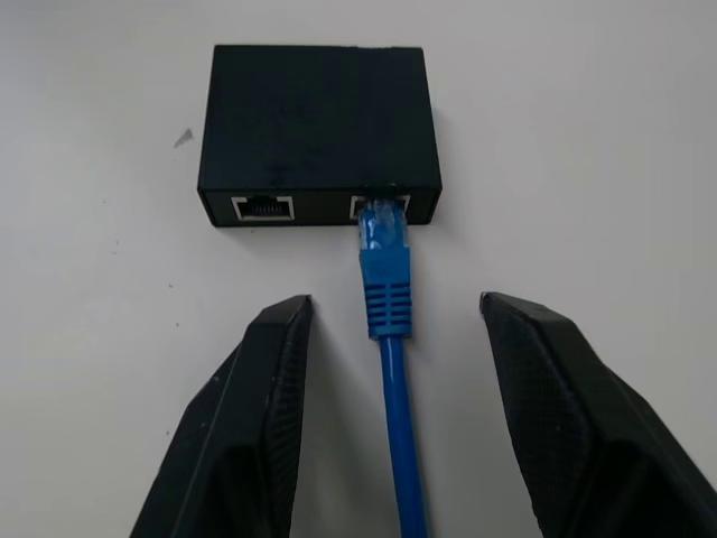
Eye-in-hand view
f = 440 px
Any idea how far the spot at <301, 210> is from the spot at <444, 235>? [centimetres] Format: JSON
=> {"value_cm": 4.0}
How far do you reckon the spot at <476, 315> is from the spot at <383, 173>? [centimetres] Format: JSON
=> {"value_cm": 4.3}
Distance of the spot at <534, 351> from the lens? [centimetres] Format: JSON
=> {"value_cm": 7.3}
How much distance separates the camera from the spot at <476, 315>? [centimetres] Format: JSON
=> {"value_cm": 11.4}
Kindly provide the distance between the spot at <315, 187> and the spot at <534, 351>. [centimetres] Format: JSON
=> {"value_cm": 5.9}
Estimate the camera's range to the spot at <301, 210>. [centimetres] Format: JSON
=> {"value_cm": 11.2}
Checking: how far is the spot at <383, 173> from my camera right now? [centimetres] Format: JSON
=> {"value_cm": 10.6}
